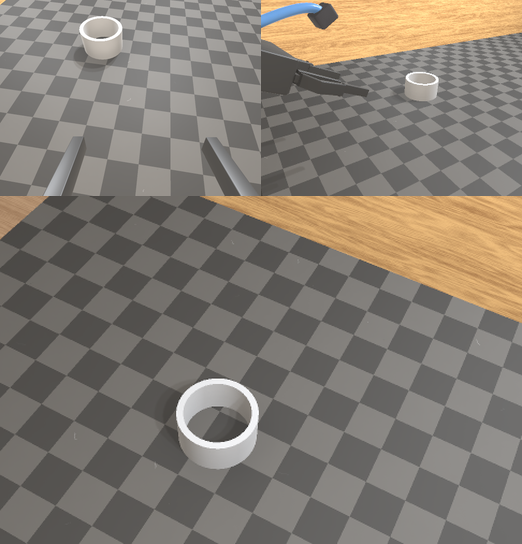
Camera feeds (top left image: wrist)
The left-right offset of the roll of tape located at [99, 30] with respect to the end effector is 86 mm to the left.
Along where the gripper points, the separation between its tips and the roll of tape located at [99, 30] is 320 mm.
